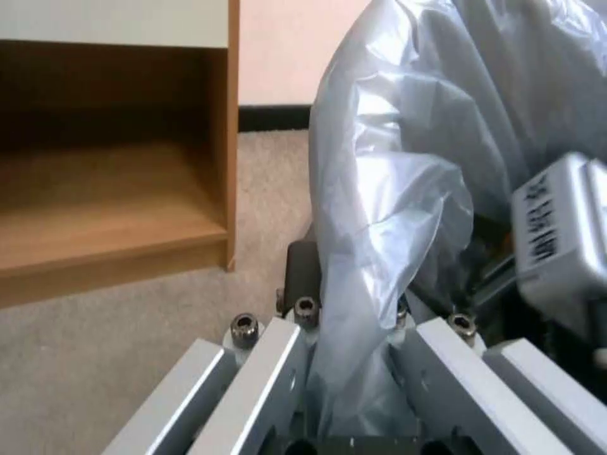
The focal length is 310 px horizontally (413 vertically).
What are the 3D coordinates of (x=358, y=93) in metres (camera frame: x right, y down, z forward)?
(0.020, -0.037, 0.114)

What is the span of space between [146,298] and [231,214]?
0.161m

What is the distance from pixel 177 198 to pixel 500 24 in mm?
461

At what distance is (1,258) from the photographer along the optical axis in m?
0.383

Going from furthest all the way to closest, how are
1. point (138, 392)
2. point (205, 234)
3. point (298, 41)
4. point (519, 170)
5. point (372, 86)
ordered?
point (298, 41) > point (205, 234) > point (138, 392) > point (519, 170) > point (372, 86)

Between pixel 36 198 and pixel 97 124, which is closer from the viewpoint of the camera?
pixel 36 198

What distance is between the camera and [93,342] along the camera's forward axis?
410mm

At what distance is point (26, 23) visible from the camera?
27.6cm

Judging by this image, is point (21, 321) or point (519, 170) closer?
point (519, 170)

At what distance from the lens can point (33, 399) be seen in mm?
363

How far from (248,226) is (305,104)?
0.354m

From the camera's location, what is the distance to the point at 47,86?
1.793 feet

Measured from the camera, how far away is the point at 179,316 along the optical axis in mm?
454

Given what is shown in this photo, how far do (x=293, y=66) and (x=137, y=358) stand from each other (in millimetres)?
572

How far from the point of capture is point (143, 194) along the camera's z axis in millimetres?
484

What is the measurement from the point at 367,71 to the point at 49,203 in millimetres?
514

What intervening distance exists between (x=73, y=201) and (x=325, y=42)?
0.573 m

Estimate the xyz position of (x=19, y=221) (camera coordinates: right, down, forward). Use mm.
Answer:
(-390, -7, 417)

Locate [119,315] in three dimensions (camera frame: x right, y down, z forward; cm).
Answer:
(-26.3, 9.4, 43.7)

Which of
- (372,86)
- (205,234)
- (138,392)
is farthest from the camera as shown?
(205,234)

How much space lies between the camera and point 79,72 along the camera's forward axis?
0.551 meters

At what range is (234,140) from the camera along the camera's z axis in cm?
38.8

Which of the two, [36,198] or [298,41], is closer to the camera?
[36,198]
